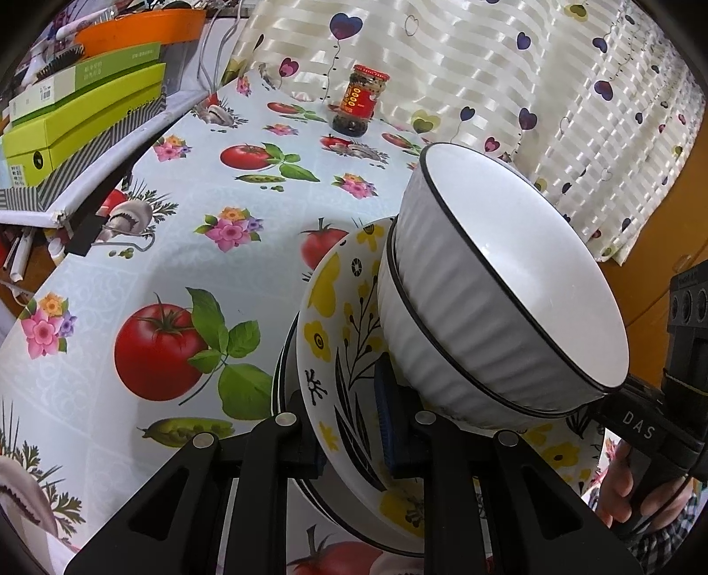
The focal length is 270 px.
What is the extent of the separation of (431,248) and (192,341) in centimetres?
15.1

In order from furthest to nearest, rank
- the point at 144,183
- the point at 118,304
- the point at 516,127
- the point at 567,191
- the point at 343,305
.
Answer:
the point at 567,191 > the point at 516,127 > the point at 144,183 > the point at 118,304 > the point at 343,305

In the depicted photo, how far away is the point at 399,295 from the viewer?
0.290 feet

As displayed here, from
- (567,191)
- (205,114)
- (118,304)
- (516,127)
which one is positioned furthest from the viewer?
(567,191)

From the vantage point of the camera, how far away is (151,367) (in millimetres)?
129

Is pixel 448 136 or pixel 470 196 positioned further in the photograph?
pixel 448 136

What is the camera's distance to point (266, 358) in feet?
0.53

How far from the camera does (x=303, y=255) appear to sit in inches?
8.72

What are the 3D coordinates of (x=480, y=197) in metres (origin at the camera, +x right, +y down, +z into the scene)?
(0.066, -0.052, 0.123)

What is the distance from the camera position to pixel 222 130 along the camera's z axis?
0.31m

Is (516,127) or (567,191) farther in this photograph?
(567,191)

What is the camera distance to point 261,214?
234 millimetres

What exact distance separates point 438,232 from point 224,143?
34.6 cm

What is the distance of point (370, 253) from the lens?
0.14m

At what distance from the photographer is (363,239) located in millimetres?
133

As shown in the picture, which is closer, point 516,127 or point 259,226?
point 259,226

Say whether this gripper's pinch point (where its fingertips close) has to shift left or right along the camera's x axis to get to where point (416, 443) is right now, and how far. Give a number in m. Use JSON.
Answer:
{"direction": "right", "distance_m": 0.019}

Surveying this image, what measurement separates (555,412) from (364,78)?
486mm

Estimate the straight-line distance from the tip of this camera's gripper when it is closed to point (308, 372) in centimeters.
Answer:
5.1

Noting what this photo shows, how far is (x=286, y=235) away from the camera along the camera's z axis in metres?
0.23

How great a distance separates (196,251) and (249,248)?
45mm

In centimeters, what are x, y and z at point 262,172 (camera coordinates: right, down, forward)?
(-10.2, -14.1, 27.3)

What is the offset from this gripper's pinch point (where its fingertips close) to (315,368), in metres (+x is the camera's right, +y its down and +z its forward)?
(-0.012, -0.012, -0.045)

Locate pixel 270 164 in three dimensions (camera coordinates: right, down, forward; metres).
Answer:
(-0.098, -0.159, 0.287)

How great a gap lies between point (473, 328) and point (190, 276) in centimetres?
18.6

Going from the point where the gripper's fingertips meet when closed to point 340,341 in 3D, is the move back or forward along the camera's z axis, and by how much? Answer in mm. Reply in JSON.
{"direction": "back", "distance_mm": 22}

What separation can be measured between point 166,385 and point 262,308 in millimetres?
85
